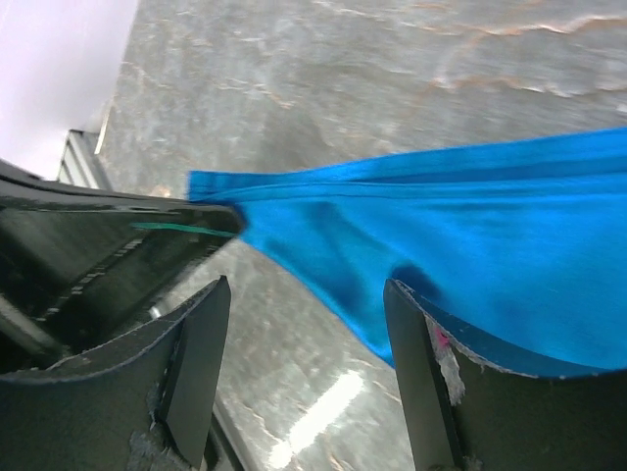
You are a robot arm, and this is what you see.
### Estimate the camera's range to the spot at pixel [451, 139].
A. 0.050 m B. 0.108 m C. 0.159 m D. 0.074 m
C.

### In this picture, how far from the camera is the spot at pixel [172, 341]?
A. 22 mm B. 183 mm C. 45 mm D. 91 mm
D.

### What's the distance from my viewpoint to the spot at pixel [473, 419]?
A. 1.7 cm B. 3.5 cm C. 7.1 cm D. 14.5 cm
C.

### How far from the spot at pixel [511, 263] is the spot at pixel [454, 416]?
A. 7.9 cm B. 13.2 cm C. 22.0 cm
A.

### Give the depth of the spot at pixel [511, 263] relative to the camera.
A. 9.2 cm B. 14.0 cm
B.

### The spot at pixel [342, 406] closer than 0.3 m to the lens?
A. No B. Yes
B.

